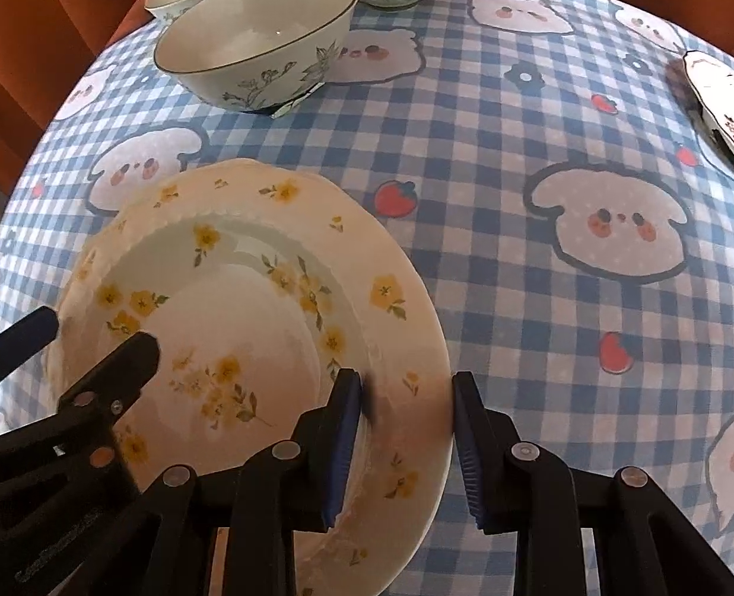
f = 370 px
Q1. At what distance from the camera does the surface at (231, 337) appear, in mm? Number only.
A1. 152

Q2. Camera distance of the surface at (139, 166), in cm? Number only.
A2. 22.0

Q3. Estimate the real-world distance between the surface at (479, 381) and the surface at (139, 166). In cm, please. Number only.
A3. 26.6

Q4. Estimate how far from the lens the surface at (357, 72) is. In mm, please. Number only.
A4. 221

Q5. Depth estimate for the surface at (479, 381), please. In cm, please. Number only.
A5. 15.9

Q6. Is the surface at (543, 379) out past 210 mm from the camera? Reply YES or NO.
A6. NO

